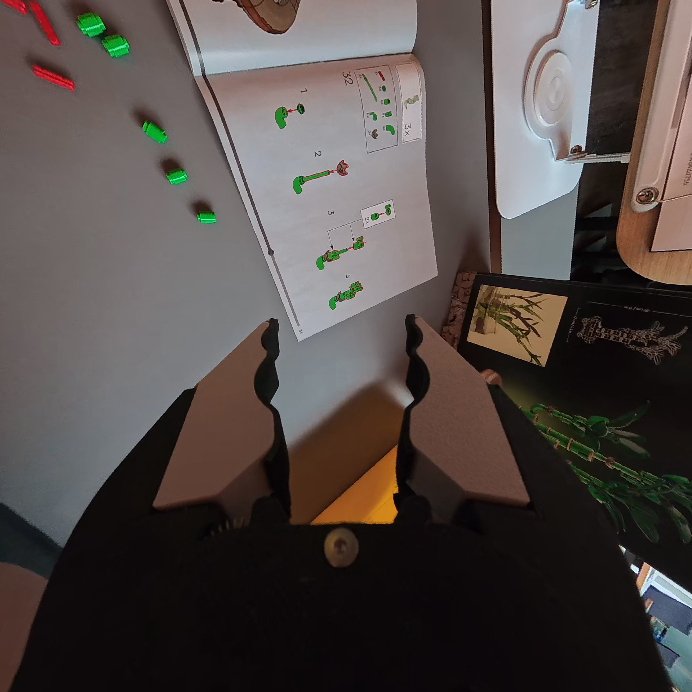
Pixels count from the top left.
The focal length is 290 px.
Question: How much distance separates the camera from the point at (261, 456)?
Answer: 0.070m

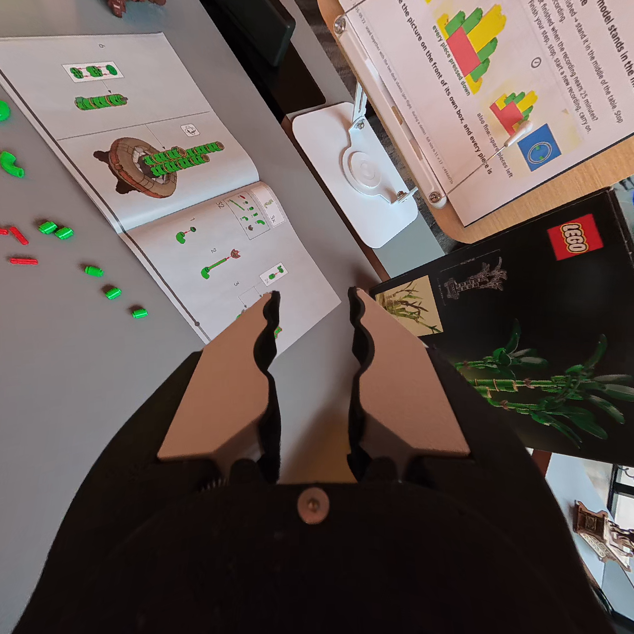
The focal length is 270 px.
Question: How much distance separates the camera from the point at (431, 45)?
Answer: 0.253m

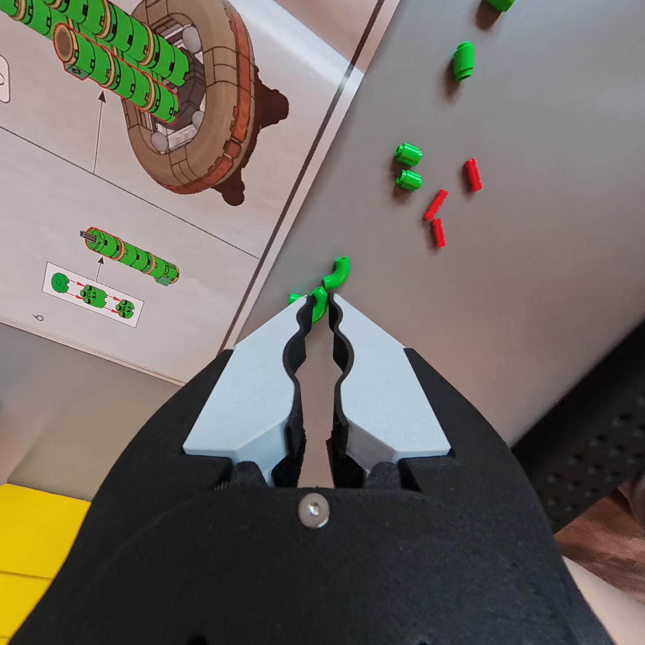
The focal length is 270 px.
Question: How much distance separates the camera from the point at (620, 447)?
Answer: 0.206m

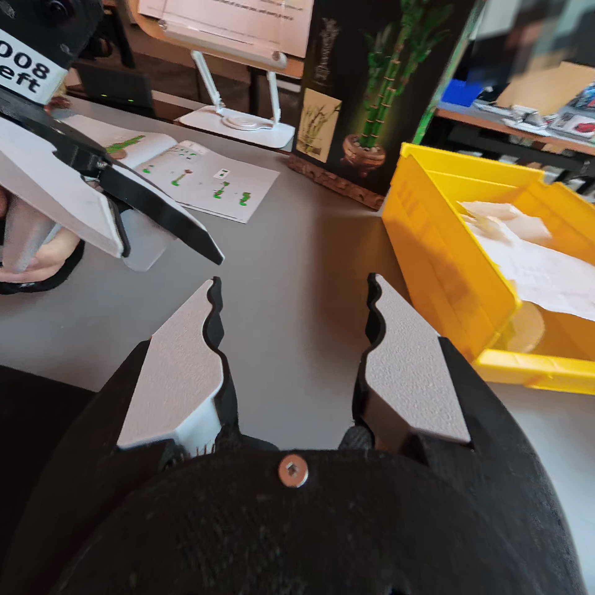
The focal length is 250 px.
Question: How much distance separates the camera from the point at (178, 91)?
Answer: 3.011m

